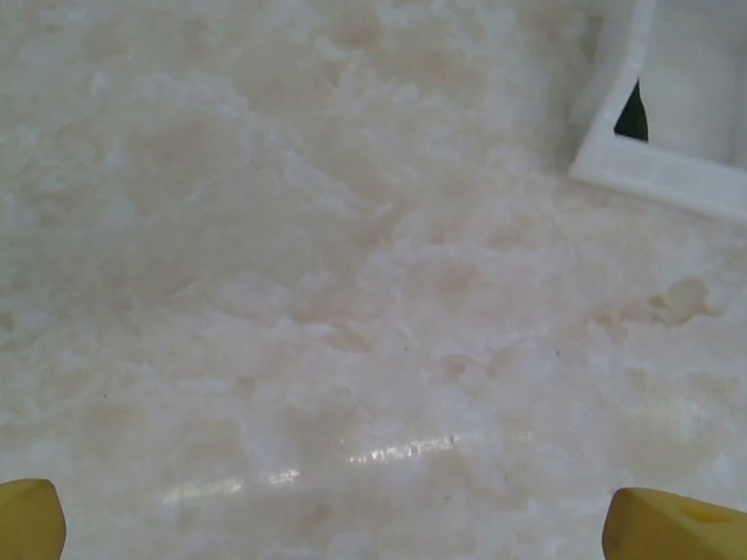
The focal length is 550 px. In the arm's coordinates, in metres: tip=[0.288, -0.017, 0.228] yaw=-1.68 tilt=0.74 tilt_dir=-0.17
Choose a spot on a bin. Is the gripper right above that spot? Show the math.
Bin: at (673, 183)
Where the gripper would land: (312, 486)
Gap right in the image ≈ 0.208 m
Gap up in the image ≈ 0.169 m
Image right, in the arm's axes = (cos(yaw), sin(yaw)) = (cos(-1.68), sin(-1.68)) = (-0.109, -0.994)
Image up, in the arm's axes = (-sin(yaw), cos(yaw)) = (0.994, -0.109)
Move = gap right · image right + gap up · image up = 0.208 · (-0.109, -0.994) + 0.169 · (0.994, -0.109) = (0.145, -0.225) m
Goal = tip + move = (0.288, -0.017) + (0.145, -0.225) = (0.433, -0.242) m
Length of the move = √(0.145² + (-0.225)²) = 0.268 m
Lined up (within 0.02 m)? 0.268 ≥ 0.02, so no
